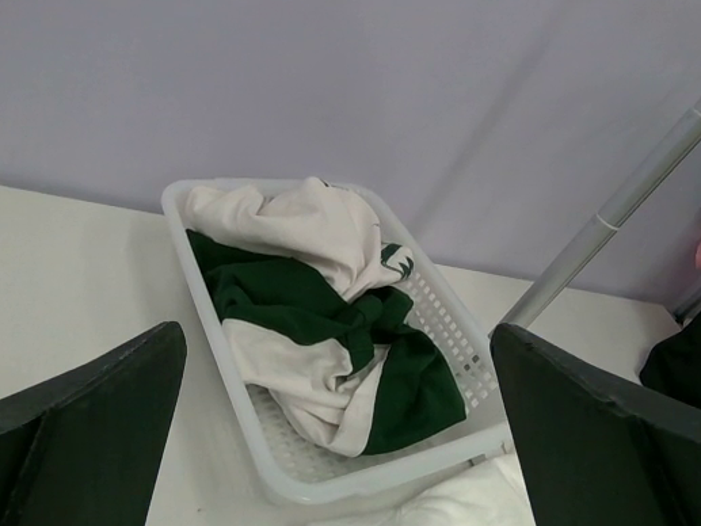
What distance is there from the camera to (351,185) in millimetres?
657

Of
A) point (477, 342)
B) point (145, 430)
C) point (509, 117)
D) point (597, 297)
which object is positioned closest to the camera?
point (145, 430)

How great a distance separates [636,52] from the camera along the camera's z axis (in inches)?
23.59

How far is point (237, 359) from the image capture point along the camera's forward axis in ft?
1.339

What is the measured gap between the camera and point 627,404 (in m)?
0.088

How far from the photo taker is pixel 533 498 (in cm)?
12.1

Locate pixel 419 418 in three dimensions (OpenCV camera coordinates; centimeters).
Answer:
(6.1, 13.8, 46.6)

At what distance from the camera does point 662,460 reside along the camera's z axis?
7.2cm

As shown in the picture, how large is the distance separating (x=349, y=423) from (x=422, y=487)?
0.337 ft

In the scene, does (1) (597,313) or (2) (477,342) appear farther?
(1) (597,313)

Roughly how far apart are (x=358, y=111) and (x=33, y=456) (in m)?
0.561

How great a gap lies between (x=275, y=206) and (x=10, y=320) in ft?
0.848

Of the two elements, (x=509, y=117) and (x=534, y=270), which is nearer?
(x=509, y=117)

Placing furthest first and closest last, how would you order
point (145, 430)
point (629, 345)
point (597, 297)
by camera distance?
point (597, 297) > point (629, 345) > point (145, 430)

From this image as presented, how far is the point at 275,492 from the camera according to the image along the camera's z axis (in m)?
0.336

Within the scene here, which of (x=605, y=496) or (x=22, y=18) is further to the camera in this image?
(x=22, y=18)

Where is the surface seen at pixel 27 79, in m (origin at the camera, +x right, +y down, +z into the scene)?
(-0.319, -0.181, 0.519)

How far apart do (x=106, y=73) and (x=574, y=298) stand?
72.1 cm

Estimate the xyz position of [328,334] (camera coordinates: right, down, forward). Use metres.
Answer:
(-0.019, 0.061, 0.453)

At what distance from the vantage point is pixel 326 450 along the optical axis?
0.476m

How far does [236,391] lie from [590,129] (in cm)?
54.3

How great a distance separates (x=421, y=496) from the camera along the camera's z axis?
0.466 m

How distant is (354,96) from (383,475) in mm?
397
